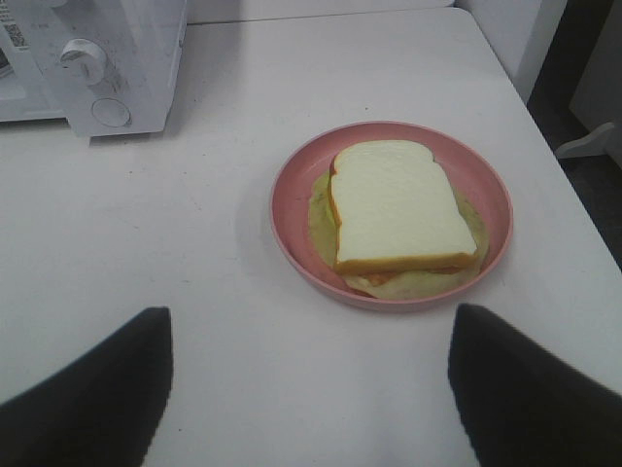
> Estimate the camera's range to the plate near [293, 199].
Approximately 18.0 inches.
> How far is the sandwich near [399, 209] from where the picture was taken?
Approximately 15.4 inches.
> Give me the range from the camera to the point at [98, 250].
Approximately 17.3 inches.
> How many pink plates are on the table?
Just one
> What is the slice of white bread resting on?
The bread is on top of some pale yellow-green and orange filling.
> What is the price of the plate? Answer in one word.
Unknown
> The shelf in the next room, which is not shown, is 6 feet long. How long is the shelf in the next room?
The shelf in the next room is 6 feet long.
